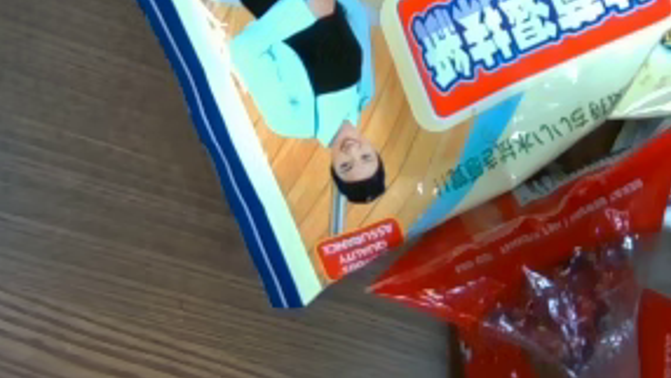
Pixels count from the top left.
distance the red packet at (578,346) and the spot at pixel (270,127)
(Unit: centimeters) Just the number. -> 12.2
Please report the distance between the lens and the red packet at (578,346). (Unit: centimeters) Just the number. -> 25.5
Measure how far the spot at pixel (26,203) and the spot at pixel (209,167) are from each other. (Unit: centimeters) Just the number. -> 6.6
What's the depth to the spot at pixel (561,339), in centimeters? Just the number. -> 25.4
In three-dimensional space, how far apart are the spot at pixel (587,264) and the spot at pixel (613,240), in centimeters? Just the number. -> 1.1
